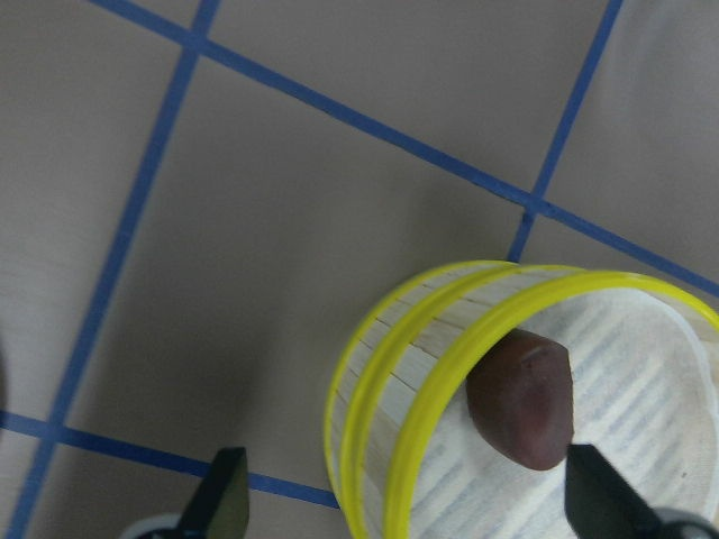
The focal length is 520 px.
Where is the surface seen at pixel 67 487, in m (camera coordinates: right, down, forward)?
(-0.174, 0.129, 0.304)

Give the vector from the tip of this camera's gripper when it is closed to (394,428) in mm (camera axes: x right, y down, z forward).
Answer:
(2, 16, 80)

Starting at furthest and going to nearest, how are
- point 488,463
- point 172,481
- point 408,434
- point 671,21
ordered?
point 671,21
point 172,481
point 488,463
point 408,434

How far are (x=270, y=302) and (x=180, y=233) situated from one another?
6.8cm

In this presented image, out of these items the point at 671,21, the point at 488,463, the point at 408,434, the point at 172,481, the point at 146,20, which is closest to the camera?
the point at 408,434

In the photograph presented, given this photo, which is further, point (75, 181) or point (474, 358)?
point (75, 181)

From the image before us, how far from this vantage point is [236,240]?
0.318 metres

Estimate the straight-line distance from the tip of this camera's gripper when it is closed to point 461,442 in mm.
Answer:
120

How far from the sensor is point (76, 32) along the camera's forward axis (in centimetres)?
28.6

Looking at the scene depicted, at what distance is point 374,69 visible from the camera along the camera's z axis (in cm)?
33.2

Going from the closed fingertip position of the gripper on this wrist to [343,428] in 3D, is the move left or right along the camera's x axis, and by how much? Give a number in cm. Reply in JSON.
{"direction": "left", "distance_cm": 2.4}

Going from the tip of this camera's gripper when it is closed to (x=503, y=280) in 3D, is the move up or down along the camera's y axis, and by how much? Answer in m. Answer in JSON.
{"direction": "up", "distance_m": 0.052}

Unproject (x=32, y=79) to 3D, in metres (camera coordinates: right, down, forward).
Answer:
(-0.181, -0.103, 0.282)

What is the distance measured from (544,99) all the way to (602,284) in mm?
171

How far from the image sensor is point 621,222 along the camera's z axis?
39.1 cm

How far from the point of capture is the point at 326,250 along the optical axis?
333 mm

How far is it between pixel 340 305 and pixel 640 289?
173 millimetres

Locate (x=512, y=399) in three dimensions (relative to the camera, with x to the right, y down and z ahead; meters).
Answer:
(0.073, 0.064, 0.254)

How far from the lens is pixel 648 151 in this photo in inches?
15.44

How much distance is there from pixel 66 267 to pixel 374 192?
18.8cm

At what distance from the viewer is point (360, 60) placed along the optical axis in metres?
0.329

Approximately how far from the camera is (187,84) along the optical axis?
0.303 metres

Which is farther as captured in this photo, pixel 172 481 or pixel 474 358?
pixel 172 481

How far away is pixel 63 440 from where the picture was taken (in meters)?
0.301

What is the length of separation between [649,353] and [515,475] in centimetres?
10.6

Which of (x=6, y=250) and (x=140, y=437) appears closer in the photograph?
(x=6, y=250)

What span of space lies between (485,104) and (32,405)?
0.337 metres
